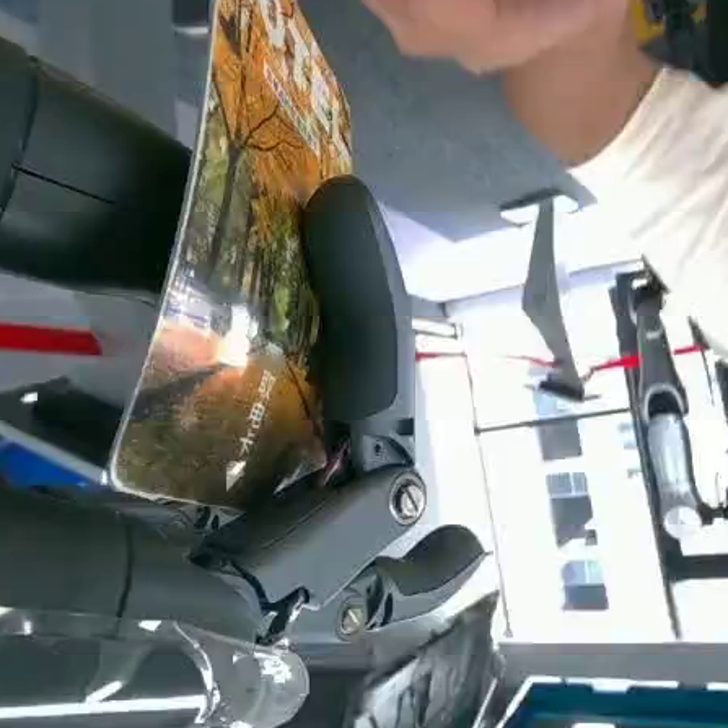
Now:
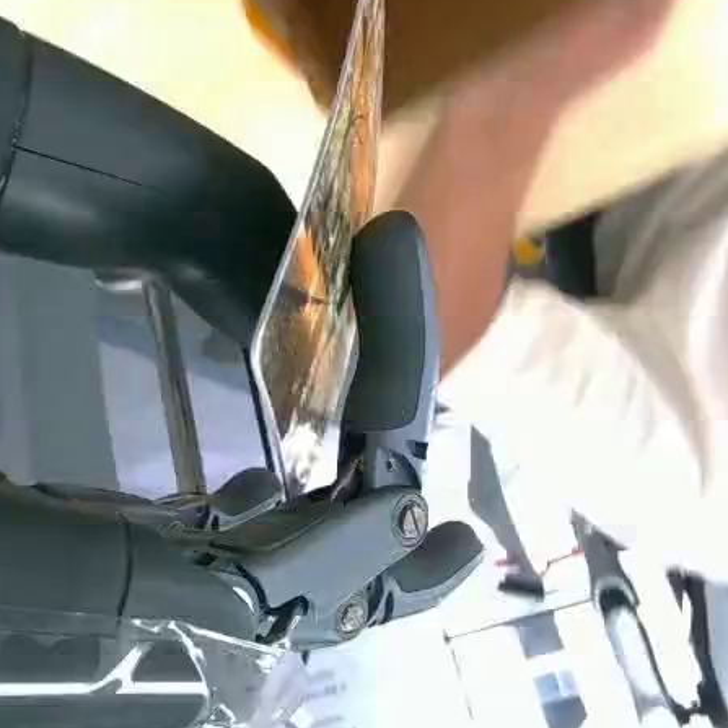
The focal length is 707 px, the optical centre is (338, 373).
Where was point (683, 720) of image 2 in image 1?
[706, 520]
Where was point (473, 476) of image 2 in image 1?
[532, 268]
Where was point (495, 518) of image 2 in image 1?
[545, 317]
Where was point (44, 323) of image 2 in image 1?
[116, 61]
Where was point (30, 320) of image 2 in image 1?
[101, 55]
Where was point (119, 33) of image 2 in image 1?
out of view
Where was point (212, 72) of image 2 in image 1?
out of view
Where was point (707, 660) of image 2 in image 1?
out of view
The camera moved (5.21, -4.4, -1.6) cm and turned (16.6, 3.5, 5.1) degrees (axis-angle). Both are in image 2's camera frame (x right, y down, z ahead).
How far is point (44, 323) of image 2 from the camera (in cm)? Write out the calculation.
Same point in image 1: (116, 61)
Lens distortion: small
Corrected for the turn = (116, 61) rotated by (-16.6, -3.5, -5.1) degrees = (69, 300)
Shift in x = 69 − 44 = 25 px
Pixels from centre = 69 − 338 = -269 px
Depth = (focal length × move right − pixels from centre × move ahead) / shift = (707 × 5.21 − (-269) × (-1.6)) / 25 = (3683.47 − 430.4) / 25 = 3253.07 / 25 = 130.1 cm
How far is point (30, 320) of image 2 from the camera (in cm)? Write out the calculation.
Same point in image 1: (101, 55)
Lens distortion: small
Corrected for the turn = (101, 55) rotated by (-16.6, -3.5, -5.1) degrees = (55, 296)
Shift in x = 55 − 30 = 25 px
Pixels from centre = 55 − 338 = -283 px
Depth = (focal length × move right − pixels from centre × move ahead) / shift = (707 × 5.21 − (-283) × (-1.6)) / 25 = (3683.47 − 452.8) / 25 = 3230.67 / 25 = 129.2 cm
